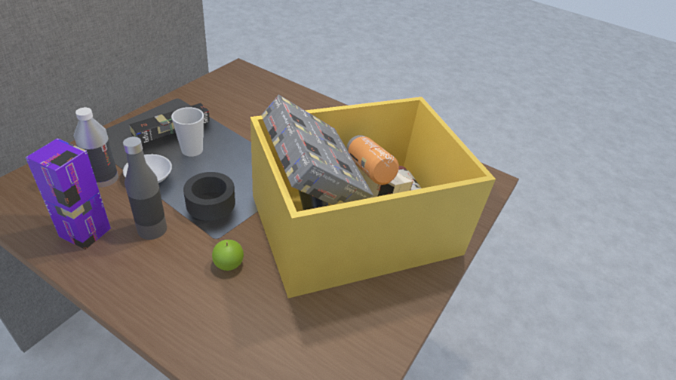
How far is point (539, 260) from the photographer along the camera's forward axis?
84.02 inches

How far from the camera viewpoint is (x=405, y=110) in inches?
43.62

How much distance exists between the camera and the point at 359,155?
996 millimetres

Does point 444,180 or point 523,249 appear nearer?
point 444,180

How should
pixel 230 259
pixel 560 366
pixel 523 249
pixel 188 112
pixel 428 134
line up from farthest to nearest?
pixel 523 249 > pixel 560 366 > pixel 188 112 > pixel 428 134 > pixel 230 259

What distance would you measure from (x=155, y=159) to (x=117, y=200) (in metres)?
0.138

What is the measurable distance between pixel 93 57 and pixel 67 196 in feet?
2.083

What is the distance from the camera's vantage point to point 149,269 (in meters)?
0.950

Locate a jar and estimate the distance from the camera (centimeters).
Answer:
(373, 160), 94.6 centimeters

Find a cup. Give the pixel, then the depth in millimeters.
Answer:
(189, 131), 1157 millimeters

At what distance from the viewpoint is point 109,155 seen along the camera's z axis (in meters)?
1.076

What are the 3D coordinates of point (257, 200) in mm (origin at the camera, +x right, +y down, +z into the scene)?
(-180, 24, 1077)

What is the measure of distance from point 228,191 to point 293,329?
35.3 cm

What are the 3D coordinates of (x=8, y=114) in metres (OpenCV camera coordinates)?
(-0.831, -0.191, 1.216)

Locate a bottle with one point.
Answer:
(143,192)

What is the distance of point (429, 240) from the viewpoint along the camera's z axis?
972 mm

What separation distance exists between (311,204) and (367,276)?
0.606 ft

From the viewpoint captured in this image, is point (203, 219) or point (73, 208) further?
point (203, 219)

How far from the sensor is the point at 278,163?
1.079 m

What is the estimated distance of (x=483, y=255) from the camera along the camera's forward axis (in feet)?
6.973
